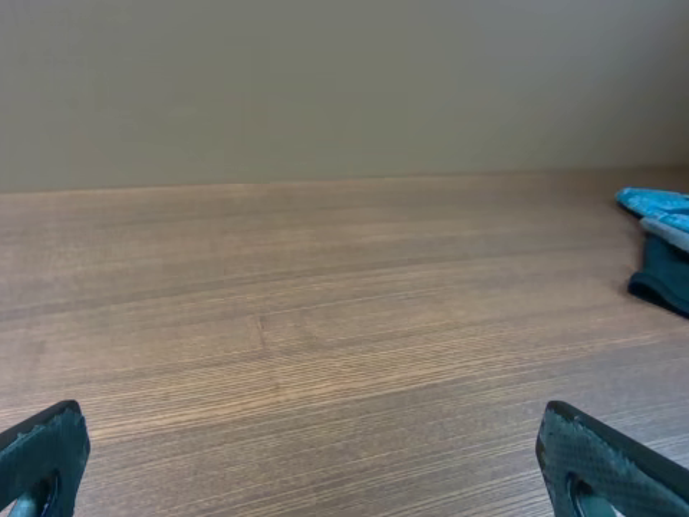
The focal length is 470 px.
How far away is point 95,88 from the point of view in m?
0.483

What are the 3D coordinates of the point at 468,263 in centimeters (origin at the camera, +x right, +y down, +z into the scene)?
(13.0, 0.5, 49.8)

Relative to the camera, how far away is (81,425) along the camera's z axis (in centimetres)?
9.2

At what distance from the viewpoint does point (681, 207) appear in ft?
1.997

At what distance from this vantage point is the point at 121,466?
0.259 metres

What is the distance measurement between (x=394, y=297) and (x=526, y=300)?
0.424ft

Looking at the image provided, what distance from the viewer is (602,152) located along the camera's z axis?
78.5 centimetres

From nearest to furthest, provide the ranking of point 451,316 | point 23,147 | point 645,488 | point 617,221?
point 645,488, point 451,316, point 23,147, point 617,221

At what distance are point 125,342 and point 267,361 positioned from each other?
0.108m

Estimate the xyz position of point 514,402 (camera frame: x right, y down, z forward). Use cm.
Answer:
(12.2, 10.4, 34.1)

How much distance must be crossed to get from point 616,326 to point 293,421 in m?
0.313

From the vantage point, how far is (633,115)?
0.761 metres

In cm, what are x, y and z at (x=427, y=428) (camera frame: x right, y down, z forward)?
(5.4, 11.3, 31.2)

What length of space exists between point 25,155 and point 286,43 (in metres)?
0.319

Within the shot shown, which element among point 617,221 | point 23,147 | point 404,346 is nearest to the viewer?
point 404,346

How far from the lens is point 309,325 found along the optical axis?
1.258ft

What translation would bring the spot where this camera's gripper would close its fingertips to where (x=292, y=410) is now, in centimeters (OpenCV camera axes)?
(-2.9, 6.7, 21.4)

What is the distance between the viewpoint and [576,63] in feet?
2.191

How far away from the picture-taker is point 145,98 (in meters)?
0.508

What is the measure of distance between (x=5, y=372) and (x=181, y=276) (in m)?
0.156

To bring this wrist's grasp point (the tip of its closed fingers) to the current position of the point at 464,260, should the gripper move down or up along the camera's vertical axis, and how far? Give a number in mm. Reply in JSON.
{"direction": "up", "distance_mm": 32}

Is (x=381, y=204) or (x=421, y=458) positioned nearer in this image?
(x=421, y=458)

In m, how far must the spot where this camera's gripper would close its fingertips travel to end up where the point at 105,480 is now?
0.220

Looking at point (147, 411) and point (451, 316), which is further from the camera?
point (451, 316)

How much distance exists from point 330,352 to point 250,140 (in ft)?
1.071

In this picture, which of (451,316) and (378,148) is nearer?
(451,316)

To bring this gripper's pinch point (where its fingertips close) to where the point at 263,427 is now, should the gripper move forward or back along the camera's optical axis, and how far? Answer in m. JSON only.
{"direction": "forward", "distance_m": 0.200}
